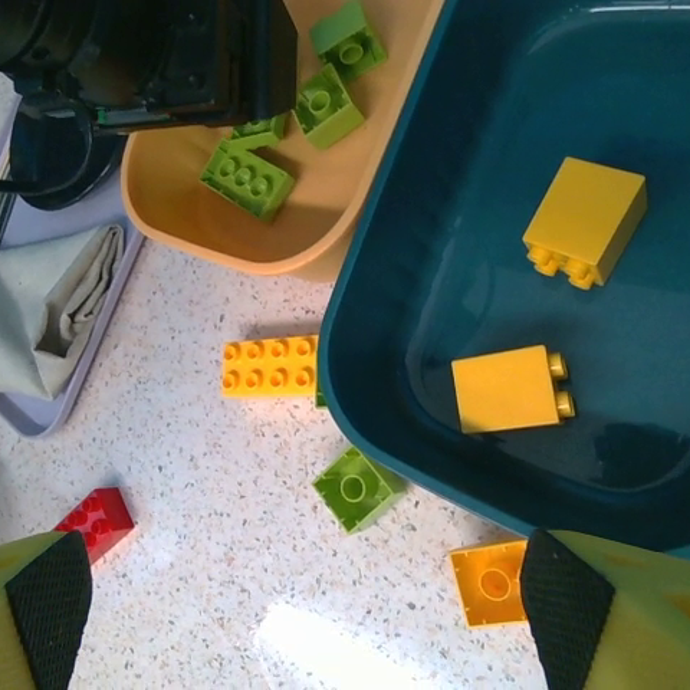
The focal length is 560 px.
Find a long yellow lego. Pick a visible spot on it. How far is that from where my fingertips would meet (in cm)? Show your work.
Where the fingertips would meet: at (305, 559), depth ≈ 9.3 cm
Long yellow lego: at (592, 207), depth ≈ 22.2 cm
Ahead = object depth - fingertip depth = 22.2 - 9.3 = 12.9 cm
Right of the fingertips ≈ 11.6 cm
Down from the fingertips ≈ -9.1 cm
Distance = √(ahead² + right² + down²) = √(12.9² + 11.6² + (-9.1)²) = 19.6 cm
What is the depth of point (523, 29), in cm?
27.0
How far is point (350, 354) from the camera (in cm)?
24.7
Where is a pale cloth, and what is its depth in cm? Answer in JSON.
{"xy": [15, 309], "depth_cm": 43.6}
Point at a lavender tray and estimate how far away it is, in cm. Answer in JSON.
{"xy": [33, 417], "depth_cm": 43.0}
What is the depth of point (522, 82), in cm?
27.6
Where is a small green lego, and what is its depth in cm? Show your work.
Location: (357, 488)
Opposite edges: (333, 464), (381, 512)
Apparent size = √((381 - 333)² + (512 - 464)²) = 68 px
True size ≈ 3.2 cm
Distance from the camera = focal length · true size / apparent size = 560 · 3.2 / 68 = 26.4 cm
